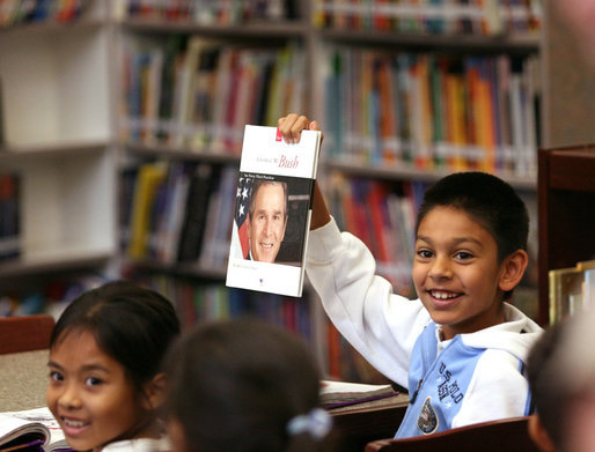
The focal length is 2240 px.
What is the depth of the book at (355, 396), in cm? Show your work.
Endpoints: (321, 394), (397, 394)
True span ≈ 10.4 cm
Span in pixels = 397 - 321 = 76 px
Distance from the camera = focal length × true span / span in pixels = 2240 × 10.4 / 76 = 306.5 cm
